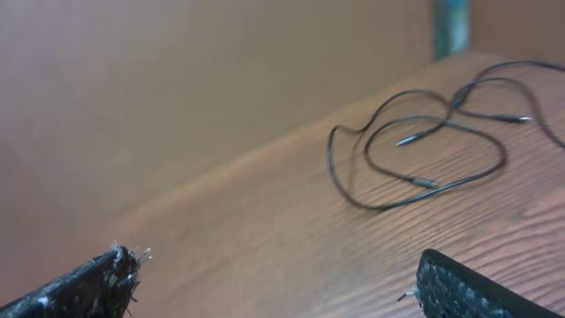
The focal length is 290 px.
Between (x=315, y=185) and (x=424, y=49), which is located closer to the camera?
(x=315, y=185)

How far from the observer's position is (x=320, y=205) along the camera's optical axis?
0.415 metres

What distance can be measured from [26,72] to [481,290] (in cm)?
62.5

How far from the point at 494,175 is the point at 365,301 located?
222mm

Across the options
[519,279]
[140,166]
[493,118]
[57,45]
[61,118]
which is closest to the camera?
[519,279]

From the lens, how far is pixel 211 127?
57.4 cm

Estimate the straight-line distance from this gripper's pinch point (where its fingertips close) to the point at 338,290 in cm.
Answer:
24.7

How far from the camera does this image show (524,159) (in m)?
0.348

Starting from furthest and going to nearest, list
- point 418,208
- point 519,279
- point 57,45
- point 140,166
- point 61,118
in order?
point 140,166 → point 61,118 → point 57,45 → point 418,208 → point 519,279

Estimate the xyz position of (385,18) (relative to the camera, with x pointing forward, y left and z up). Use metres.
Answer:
(0.551, -0.204, 0.269)

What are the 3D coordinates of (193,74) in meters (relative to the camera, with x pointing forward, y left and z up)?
(0.519, 0.156, 0.151)

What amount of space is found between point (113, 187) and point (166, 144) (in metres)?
0.148

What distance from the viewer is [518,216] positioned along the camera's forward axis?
0.973 ft

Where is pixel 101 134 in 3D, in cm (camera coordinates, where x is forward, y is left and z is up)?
(53.1, 33.3, 4.3)

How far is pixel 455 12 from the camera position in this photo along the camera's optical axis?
58.1cm

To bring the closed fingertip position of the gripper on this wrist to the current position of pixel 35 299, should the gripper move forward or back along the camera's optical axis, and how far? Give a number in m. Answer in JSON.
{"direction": "back", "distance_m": 0.035}

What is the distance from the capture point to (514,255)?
27.0 cm

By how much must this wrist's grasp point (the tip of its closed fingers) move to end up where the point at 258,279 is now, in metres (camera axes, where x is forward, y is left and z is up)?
(0.261, 0.027, -0.117)

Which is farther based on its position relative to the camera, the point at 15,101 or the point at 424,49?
the point at 424,49

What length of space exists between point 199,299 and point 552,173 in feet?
1.456

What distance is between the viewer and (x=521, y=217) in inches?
11.60

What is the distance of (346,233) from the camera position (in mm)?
360

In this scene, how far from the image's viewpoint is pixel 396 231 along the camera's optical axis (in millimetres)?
336

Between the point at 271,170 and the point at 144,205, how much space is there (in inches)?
11.41

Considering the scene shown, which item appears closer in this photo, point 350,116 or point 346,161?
point 346,161

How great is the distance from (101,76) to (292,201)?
1.268 feet

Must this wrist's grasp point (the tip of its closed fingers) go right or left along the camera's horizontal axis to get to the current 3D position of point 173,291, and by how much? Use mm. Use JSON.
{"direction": "left", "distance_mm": 146}
